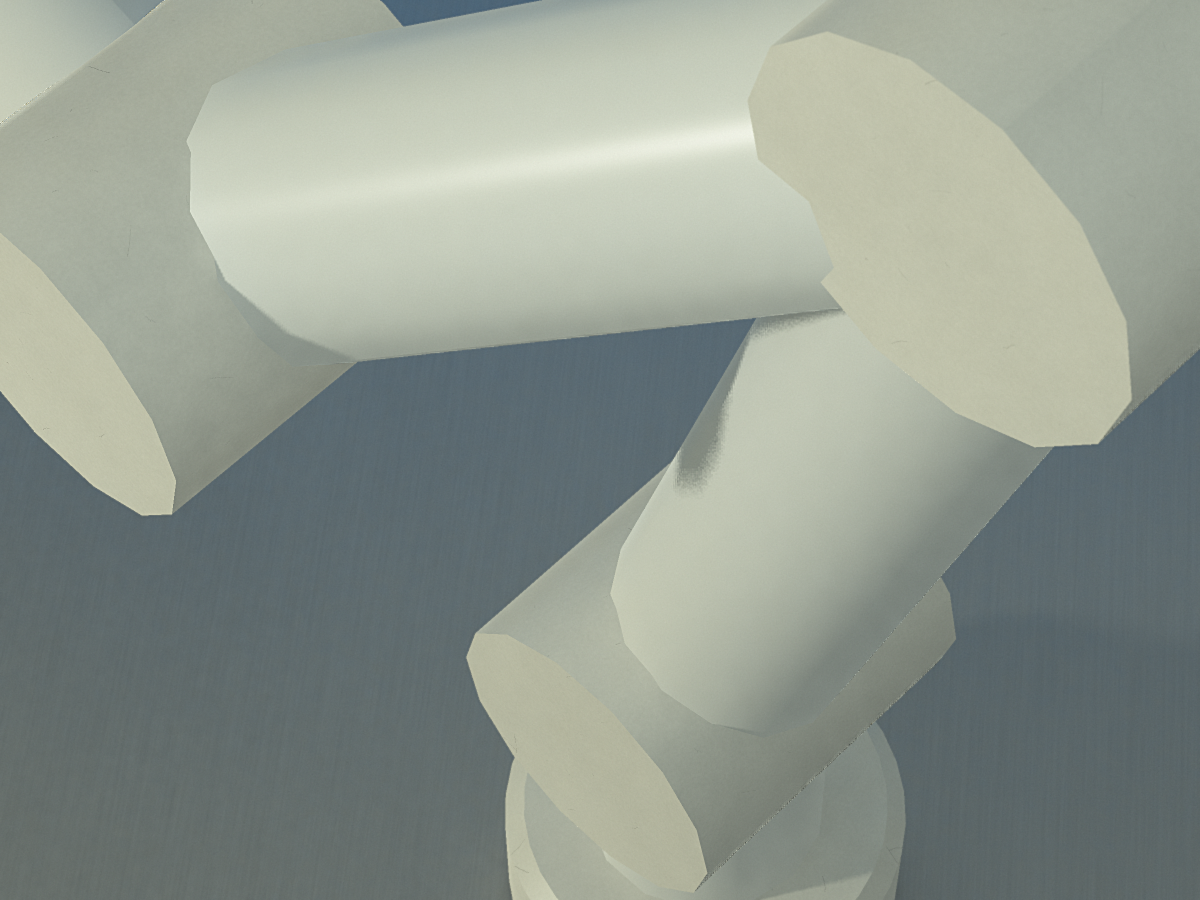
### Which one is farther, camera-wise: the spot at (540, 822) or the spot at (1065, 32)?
the spot at (540, 822)

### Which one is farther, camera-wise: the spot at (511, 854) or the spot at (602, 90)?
the spot at (511, 854)

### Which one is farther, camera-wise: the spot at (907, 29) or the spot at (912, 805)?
the spot at (912, 805)

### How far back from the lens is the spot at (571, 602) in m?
around 0.646 metres

